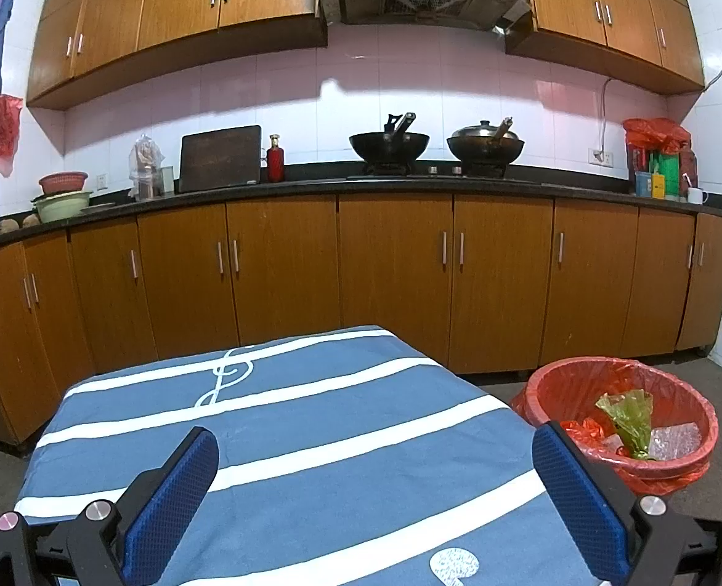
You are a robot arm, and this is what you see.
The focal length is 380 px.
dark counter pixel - (x=316, y=187)
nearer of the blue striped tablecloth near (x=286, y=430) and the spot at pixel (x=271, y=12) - the blue striped tablecloth near (x=286, y=430)
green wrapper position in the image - (x=628, y=418)
